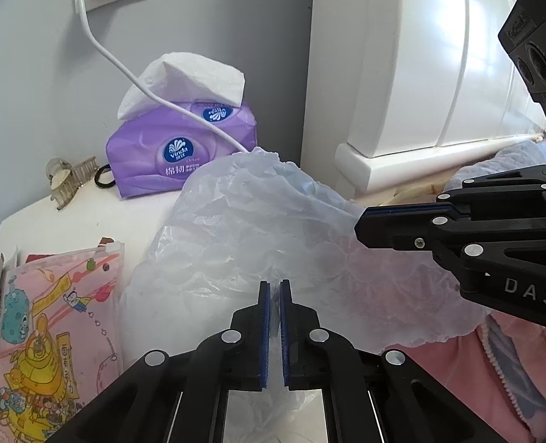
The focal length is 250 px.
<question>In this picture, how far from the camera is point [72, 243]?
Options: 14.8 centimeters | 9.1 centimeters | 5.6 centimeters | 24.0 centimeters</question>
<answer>14.8 centimeters</answer>
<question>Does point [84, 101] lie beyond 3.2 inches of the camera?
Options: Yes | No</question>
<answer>Yes</answer>
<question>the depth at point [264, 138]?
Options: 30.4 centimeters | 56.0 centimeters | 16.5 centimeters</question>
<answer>30.4 centimeters</answer>
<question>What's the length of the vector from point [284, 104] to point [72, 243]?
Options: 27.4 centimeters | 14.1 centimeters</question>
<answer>27.4 centimeters</answer>
